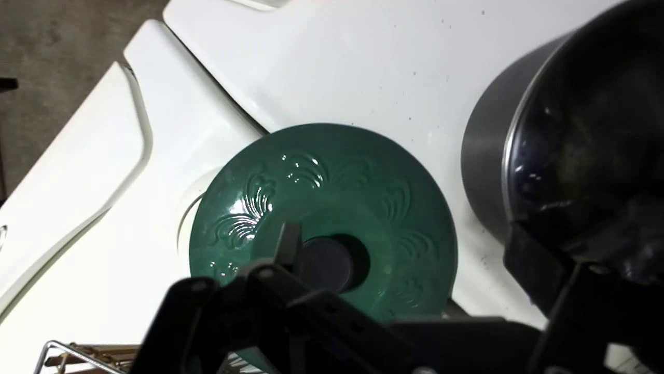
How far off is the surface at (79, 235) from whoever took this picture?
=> about 0.400 m
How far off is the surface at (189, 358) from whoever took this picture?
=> about 0.083 m
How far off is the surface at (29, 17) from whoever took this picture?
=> about 1.281 m
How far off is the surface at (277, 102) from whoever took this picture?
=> about 0.346 m
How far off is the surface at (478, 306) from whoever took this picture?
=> about 0.353 m
